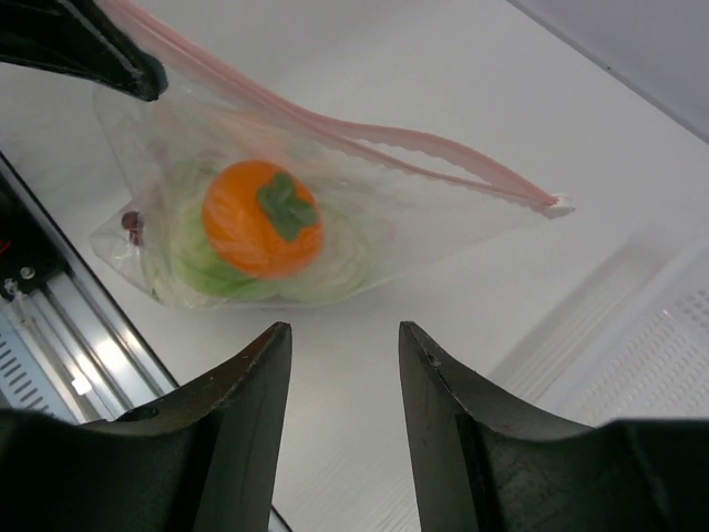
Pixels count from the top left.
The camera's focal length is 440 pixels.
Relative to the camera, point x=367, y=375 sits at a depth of 45.4 centimetres.
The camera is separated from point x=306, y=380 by 44.9 centimetres.
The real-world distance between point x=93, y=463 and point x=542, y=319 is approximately 50.3 centimetres.
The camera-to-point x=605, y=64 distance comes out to 63.2 centimetres.
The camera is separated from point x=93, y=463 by 4.0 centimetres.
